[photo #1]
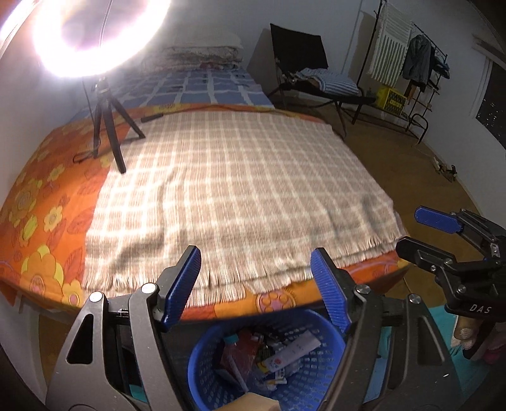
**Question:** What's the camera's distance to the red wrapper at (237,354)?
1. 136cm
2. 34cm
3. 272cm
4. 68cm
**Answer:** 2.

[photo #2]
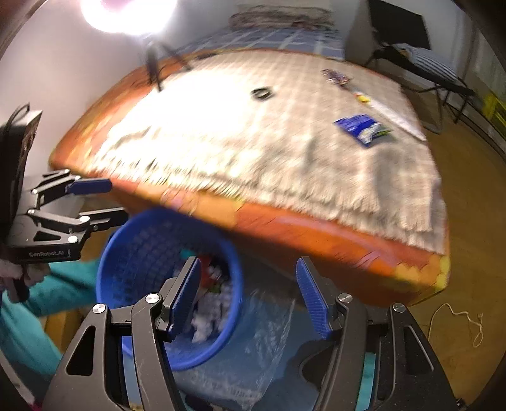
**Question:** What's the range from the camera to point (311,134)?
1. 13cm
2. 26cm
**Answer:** 2.

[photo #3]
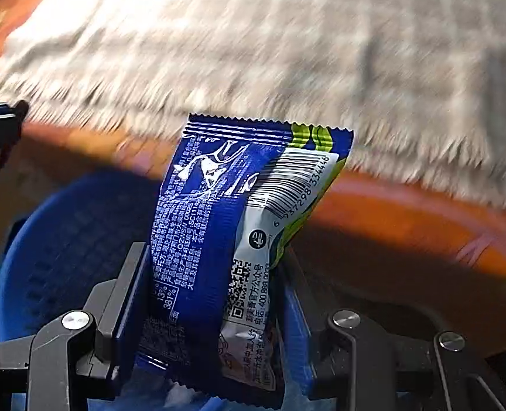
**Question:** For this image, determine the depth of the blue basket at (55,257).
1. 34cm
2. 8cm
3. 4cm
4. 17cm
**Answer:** 1.

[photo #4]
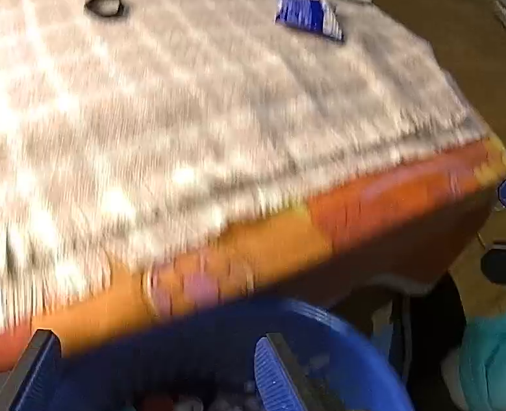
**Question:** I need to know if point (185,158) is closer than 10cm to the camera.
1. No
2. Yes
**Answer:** 1.

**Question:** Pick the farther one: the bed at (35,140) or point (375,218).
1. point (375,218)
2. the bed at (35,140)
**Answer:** 1.

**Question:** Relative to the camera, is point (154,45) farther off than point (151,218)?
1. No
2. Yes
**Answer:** 2.

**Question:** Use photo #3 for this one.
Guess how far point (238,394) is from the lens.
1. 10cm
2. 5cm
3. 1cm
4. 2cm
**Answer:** 1.

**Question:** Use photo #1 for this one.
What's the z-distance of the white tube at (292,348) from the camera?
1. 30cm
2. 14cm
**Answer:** 1.

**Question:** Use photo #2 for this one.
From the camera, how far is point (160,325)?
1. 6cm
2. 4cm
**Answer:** 1.

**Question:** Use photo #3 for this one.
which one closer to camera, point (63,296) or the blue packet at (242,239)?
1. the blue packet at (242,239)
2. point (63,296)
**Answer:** 1.

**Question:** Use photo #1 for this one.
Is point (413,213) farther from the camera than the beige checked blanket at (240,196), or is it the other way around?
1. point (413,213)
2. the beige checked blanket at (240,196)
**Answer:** 1.

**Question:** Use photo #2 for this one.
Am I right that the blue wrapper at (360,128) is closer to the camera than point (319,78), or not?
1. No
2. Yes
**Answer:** 2.

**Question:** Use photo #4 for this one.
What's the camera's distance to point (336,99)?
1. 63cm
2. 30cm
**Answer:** 2.

